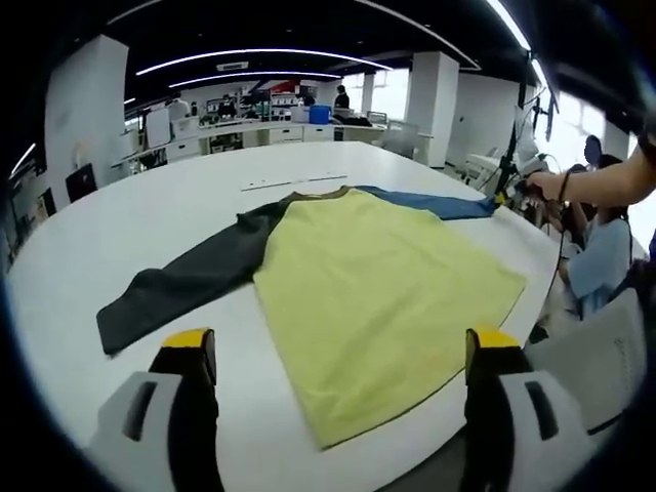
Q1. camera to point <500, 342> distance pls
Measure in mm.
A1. 65 mm from the camera.

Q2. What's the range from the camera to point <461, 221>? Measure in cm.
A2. It's 42.2 cm away.

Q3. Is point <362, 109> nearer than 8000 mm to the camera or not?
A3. yes

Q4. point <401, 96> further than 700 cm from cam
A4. no

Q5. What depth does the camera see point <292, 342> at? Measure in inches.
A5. Its depth is about 7.2 in.

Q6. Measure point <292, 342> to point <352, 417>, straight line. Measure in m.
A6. The distance is about 0.088 m.

